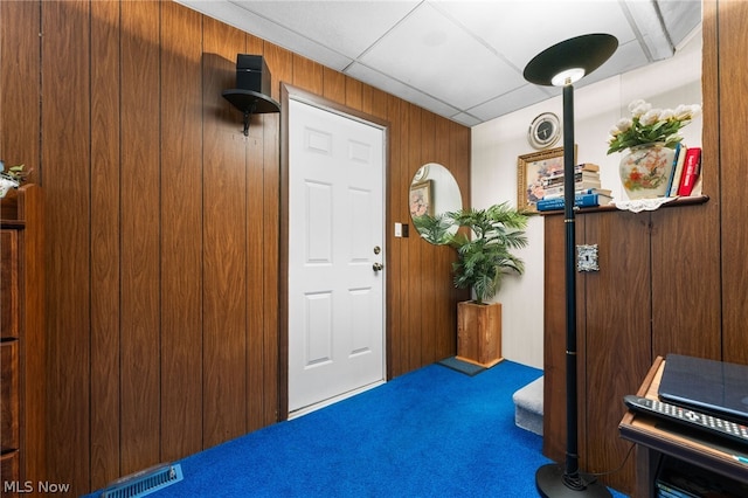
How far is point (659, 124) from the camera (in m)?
1.298
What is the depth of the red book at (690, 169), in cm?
125.0
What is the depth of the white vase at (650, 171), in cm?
131.7
